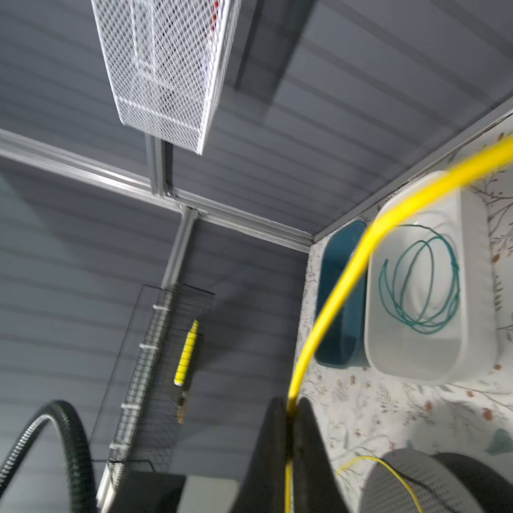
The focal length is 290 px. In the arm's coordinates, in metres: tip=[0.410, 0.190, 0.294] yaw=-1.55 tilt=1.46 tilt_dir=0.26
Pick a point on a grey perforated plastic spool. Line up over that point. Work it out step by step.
Grey perforated plastic spool: pixel (441, 492)
Where the gripper would land: right of the image
Offset right in the image ≈ -0.144 m
Offset up in the image ≈ 0.017 m
Image right, in the arm's axes = (cos(yaw), sin(yaw)) = (cos(-1.55), sin(-1.55)) = (0.021, -1.000)
Image up, in the arm's axes = (-sin(yaw), cos(yaw)) = (1.000, 0.021)
Move = offset right × image right + offset up × image up = -0.144 × (0.021, -1.000) + 0.017 × (1.000, 0.021) = (0.014, 0.144) m
New position = tip + move = (0.410, 0.190) + (0.014, 0.144) = (0.424, 0.334) m
Length of the move = √(0.014² + 0.144²) = 0.145 m
Lined up to begin with (within 0.02 m)? 0.145 ≥ 0.02, so no
